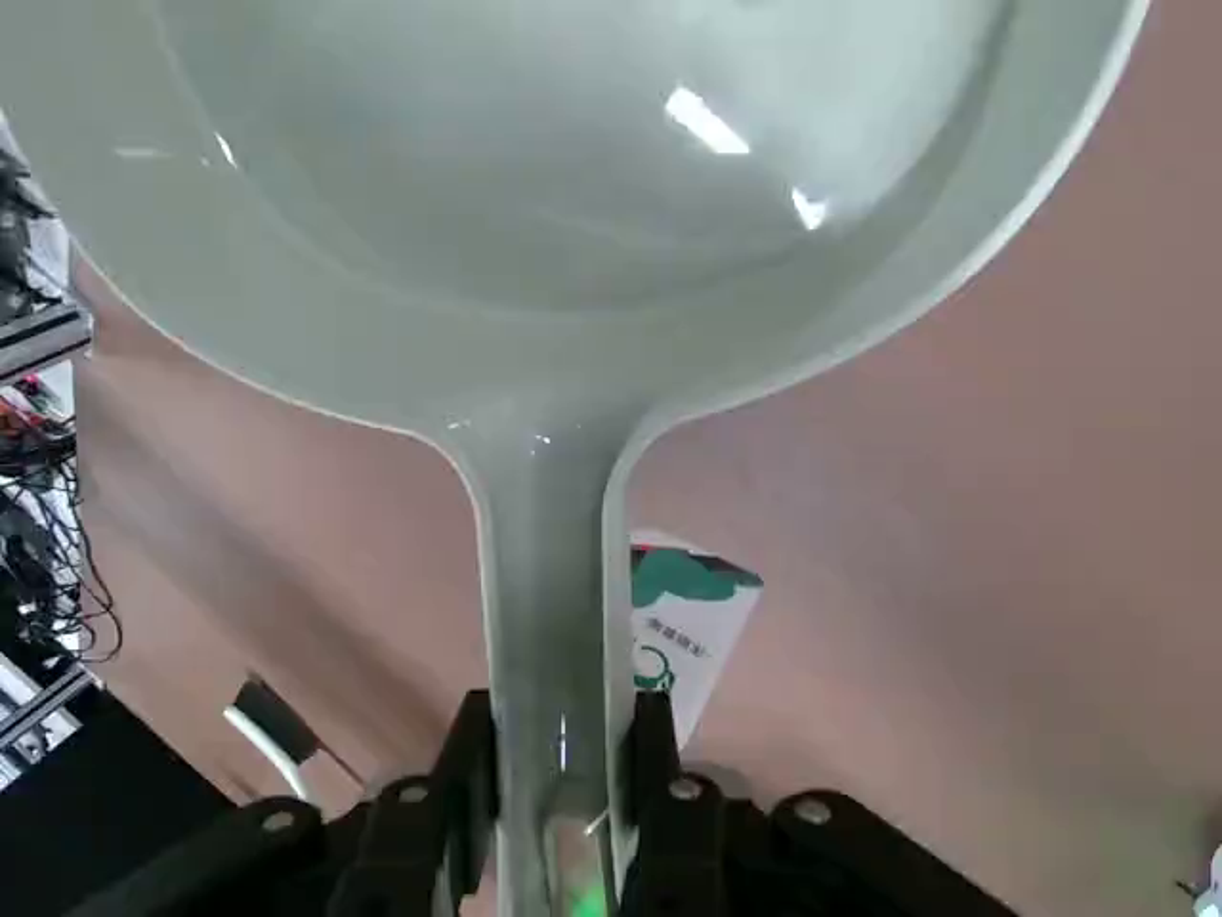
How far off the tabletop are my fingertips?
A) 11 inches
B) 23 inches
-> A
